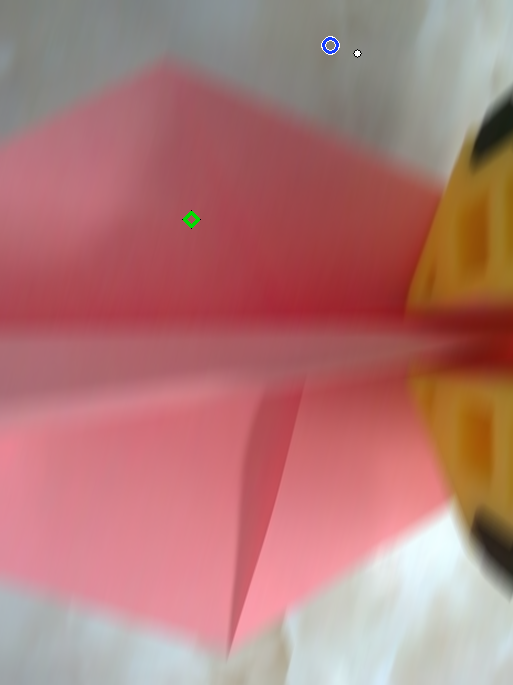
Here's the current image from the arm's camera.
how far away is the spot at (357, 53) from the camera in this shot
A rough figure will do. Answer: Approx. 10 centimeters.
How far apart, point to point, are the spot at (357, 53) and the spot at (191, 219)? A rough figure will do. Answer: Approx. 6 centimeters.
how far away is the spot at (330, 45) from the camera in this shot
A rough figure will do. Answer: Approx. 10 centimeters.
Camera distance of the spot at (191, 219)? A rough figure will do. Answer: Approx. 8 centimeters.
